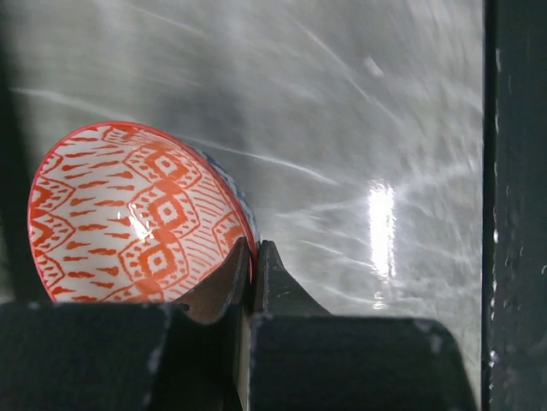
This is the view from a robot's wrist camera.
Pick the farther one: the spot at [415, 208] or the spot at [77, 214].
the spot at [415, 208]
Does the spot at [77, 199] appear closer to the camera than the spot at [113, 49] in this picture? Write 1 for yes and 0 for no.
1
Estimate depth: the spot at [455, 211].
24.0 centimeters
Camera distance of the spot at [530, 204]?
23.4 centimeters
